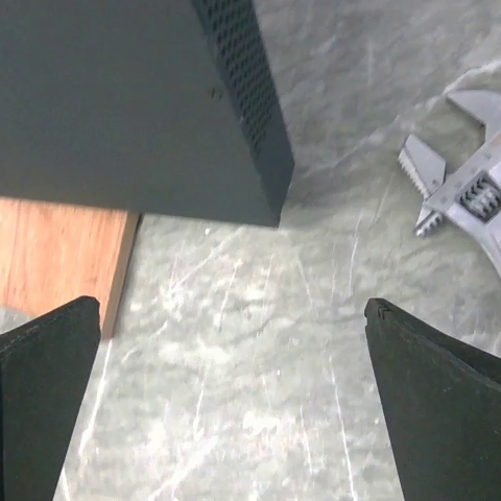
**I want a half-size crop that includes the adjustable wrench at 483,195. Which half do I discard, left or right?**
left

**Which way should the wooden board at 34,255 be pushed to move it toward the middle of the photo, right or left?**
right

